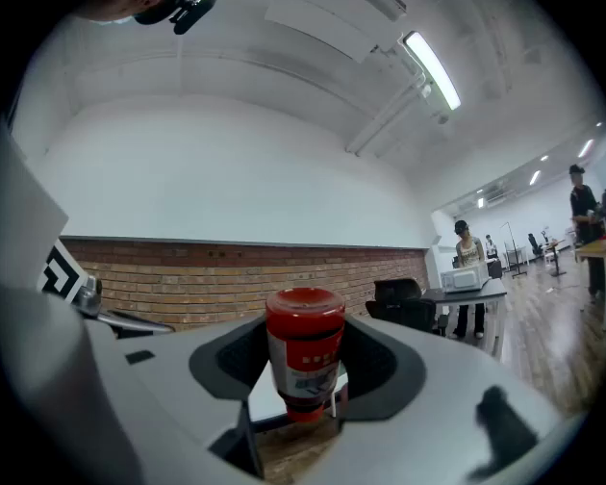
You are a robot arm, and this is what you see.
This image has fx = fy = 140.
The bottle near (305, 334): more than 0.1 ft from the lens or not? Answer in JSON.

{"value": true}

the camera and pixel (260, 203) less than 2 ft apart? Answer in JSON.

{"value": false}

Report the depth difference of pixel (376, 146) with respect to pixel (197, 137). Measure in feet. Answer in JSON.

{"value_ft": 3.7}

